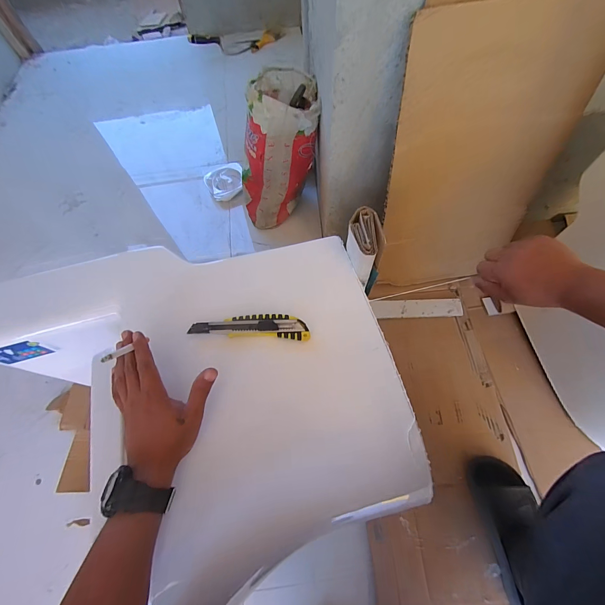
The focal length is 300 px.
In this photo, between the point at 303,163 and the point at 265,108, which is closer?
the point at 265,108

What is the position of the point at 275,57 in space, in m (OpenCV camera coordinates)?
(-0.124, -1.111, 1.367)

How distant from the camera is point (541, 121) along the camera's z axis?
0.55m

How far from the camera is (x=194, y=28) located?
1410 millimetres

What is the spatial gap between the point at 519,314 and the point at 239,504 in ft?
2.50

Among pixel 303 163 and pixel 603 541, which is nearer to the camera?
pixel 603 541

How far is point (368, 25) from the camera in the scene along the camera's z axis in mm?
435

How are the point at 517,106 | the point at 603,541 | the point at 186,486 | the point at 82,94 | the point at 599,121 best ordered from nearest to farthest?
the point at 603,541 → the point at 186,486 → the point at 517,106 → the point at 599,121 → the point at 82,94

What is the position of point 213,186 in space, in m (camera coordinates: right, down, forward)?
(-0.299, -0.388, 1.011)

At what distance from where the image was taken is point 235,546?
0.43 m

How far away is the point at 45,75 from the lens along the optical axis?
138.6 centimetres

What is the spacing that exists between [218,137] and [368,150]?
774mm

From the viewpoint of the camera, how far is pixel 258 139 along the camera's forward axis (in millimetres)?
708

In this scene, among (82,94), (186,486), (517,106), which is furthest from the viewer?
(82,94)

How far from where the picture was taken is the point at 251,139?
0.72 meters

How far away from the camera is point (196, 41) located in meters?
1.31

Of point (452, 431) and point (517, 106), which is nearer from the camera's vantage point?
point (517, 106)

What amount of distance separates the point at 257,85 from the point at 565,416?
1021 mm

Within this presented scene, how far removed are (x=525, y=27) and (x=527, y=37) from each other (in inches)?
0.62

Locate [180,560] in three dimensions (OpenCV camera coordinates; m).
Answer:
(-0.157, 0.334, 0.389)

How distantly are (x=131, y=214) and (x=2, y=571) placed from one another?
1.04 m

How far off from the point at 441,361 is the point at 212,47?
160.8 cm

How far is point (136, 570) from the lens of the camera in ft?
0.97
